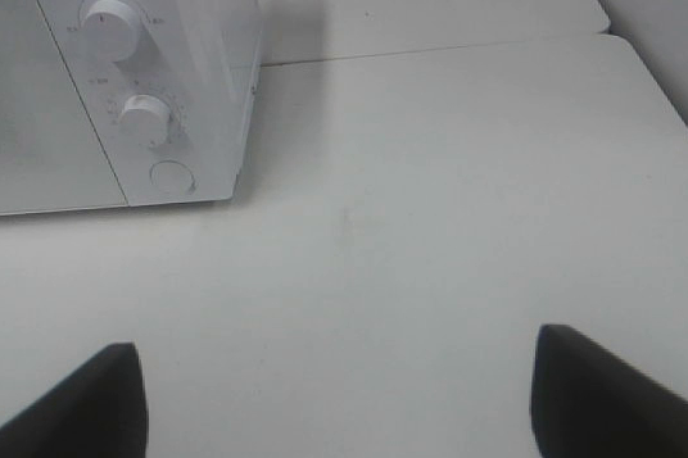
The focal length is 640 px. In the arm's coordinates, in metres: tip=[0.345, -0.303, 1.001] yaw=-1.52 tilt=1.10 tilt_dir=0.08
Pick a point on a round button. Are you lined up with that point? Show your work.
Round button: pixel (111, 21)
Going straight down, the gripper lands: below the image
Gap right in the image: about -0.139 m
Gap up in the image: about 0.314 m
Image right, in the arm's axes = (cos(yaw), sin(yaw)) = (cos(-1.52), sin(-1.52)) = (0.051, -0.999)
Image up, in the arm's axes = (-sin(yaw), cos(yaw)) = (0.999, 0.051)
Move = gap right * image right + gap up * image up = -0.139 * (0.051, -0.999) + 0.314 * (0.999, 0.051) = (0.307, 0.155) m
New position = tip + move = (0.345, -0.303) + (0.307, 0.155) = (0.652, -0.148) m
Length of the move = sqrt(0.307^2 + 0.155^2) = 0.344 m
Lined up (within 0.02 m)? 0.344 >= 0.02, so no
